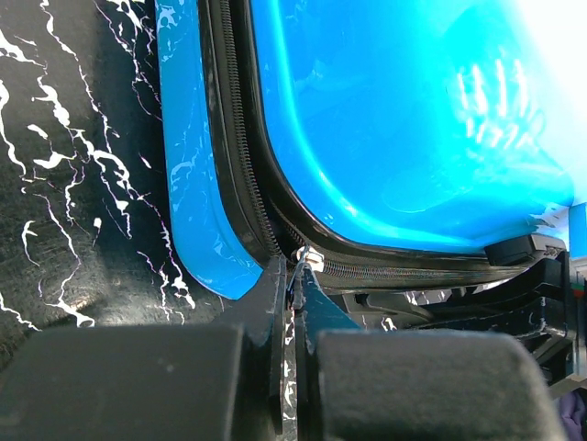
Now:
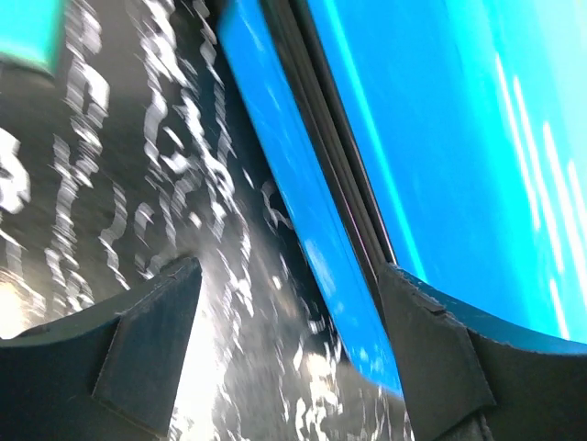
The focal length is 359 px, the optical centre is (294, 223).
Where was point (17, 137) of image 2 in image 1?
out of view
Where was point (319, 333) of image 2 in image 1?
hidden
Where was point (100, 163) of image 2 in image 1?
out of view
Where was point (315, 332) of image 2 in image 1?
hidden
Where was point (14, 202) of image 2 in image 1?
out of view
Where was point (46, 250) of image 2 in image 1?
out of view
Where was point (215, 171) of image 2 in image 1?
[100, 158]
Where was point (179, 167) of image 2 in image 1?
[52, 162]
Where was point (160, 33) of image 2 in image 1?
out of view
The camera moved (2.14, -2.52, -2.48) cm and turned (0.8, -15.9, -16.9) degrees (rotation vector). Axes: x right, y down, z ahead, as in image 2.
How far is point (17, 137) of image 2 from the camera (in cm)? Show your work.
In image 1: out of view, so can't triangulate
Depth ≈ 23.7 cm
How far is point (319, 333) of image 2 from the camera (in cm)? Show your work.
In image 1: hidden, so can't triangulate
Depth ≈ 34.1 cm
